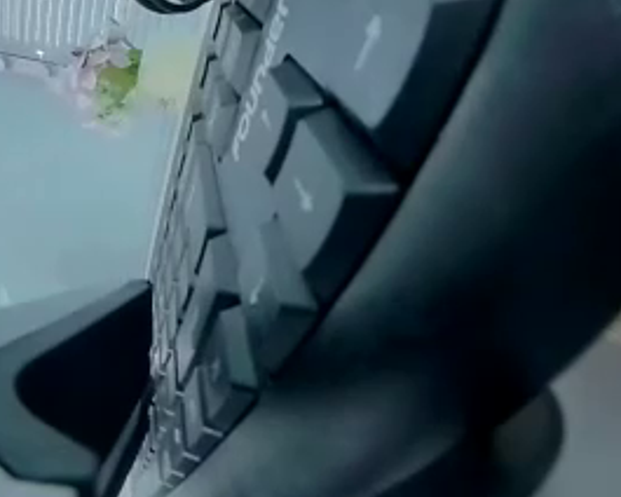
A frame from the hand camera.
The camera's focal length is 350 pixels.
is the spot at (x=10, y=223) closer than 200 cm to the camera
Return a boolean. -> true
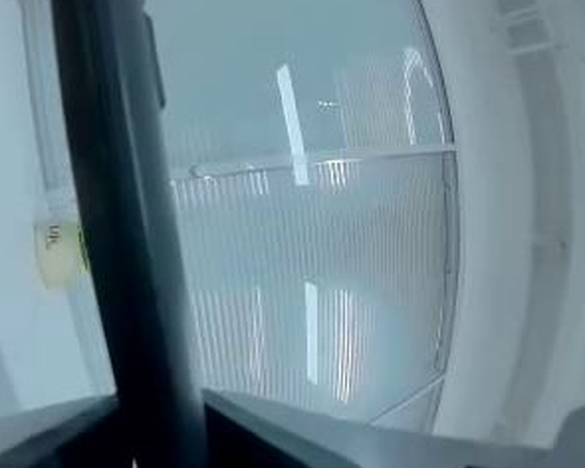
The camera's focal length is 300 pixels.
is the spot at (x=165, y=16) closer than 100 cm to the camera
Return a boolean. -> true
